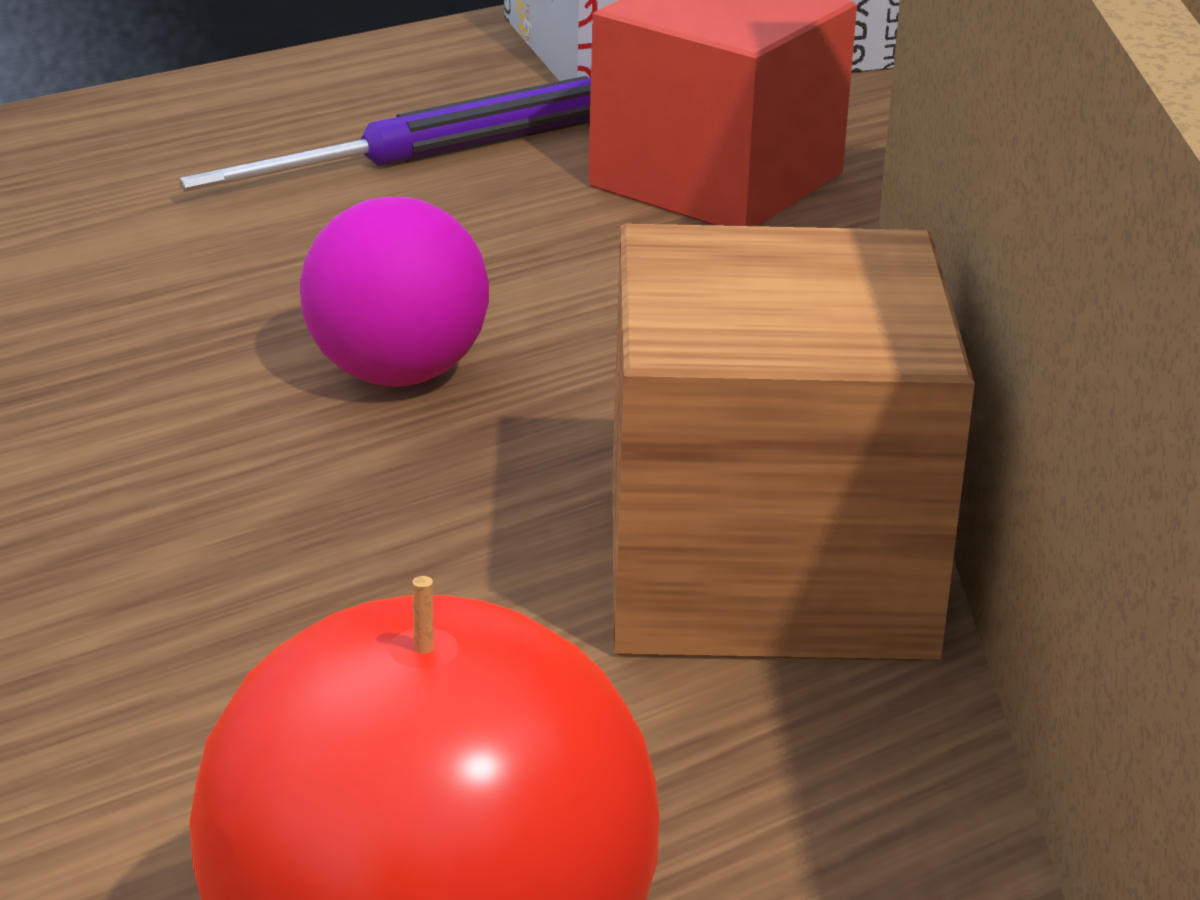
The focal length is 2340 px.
the screwdriver at [437, 130]/the cube at [785, 443] farther from lens - The screwdriver
the spot at [1045, 379]/the ball at [394, 291] farther from lens - The ball at [394, 291]
the spot at [635, 763]/the spot at [833, 394] farther from lens - The spot at [833, 394]
the spot at [958, 152] rearward offset from the spot at [1036, 814] - 5.7 centimetres
